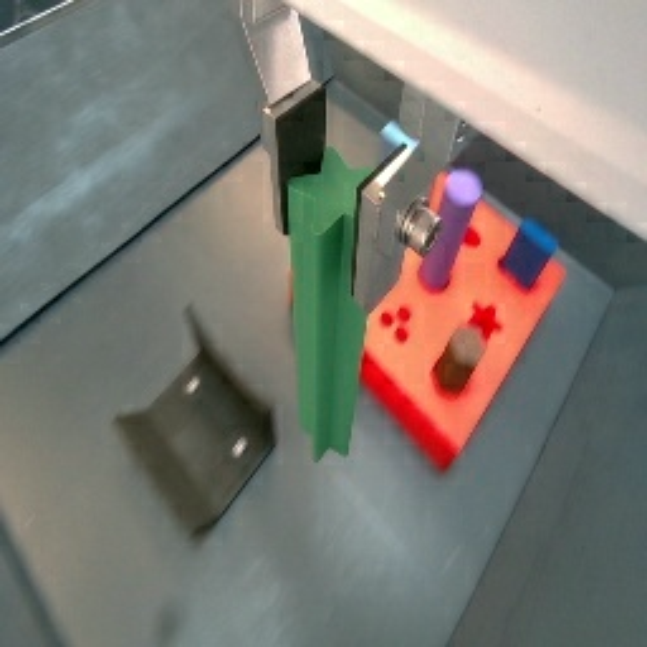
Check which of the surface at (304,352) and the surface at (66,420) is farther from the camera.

surface at (66,420)

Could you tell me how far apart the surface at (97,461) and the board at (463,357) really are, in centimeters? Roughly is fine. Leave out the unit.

37

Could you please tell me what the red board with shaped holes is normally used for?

Fitting matching pegs into holes

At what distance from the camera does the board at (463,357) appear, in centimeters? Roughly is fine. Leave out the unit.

35

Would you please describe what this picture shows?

A robot gripper holds a green star-shaped peg above a grey surface, with a red board holding several pegs and a dark angled bracket nearby.

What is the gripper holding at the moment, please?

A long green star-shaped peg

